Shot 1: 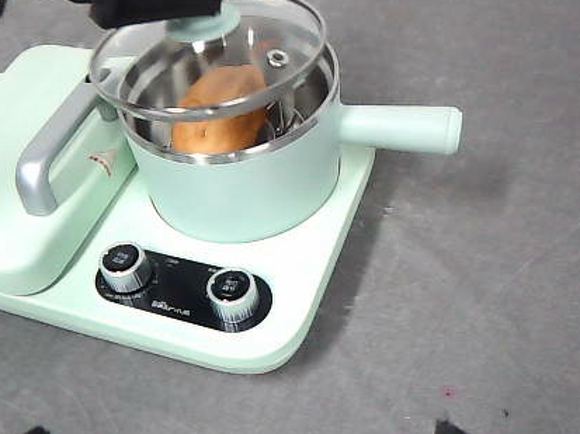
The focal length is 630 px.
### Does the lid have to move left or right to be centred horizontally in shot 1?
right

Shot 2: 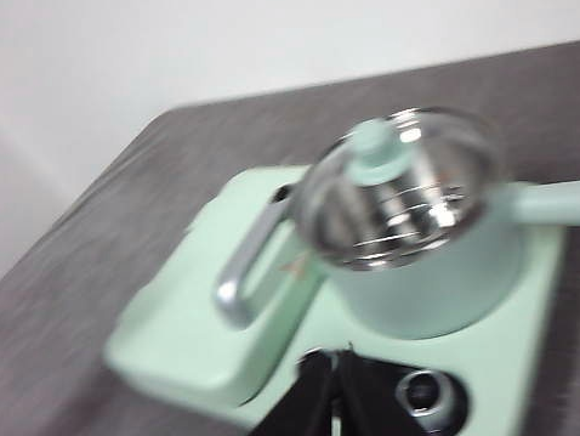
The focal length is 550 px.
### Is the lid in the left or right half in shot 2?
right

